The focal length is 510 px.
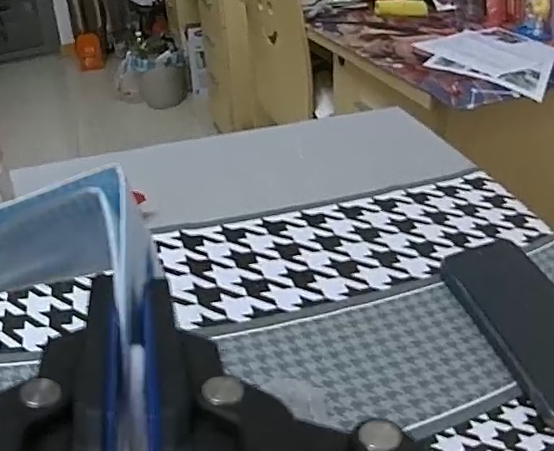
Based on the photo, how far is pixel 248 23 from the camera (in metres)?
1.307

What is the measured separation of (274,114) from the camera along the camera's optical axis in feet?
4.460

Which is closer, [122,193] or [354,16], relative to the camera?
[122,193]

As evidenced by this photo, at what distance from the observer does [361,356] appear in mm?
321

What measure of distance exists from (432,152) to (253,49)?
3.030 ft

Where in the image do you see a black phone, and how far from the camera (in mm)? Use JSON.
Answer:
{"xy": [531, 332], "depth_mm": 313}

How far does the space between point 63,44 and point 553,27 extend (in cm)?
354.0

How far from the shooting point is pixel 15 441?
0.063m

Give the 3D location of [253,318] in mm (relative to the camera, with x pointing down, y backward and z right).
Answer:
(64, -348, -14)

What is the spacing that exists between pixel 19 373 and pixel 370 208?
317 mm

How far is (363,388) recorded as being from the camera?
300mm

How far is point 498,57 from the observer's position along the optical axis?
817mm

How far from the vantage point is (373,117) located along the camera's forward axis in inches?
24.21

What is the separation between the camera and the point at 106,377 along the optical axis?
8.1 centimetres

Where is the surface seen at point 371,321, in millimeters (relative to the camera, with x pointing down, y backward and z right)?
(66, -346, 67)

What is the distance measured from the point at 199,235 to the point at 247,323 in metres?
0.109

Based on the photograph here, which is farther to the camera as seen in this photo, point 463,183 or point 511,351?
point 463,183

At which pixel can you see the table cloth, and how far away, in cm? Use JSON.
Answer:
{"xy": [336, 261], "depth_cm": 39.9}

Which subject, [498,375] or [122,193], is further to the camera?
[498,375]
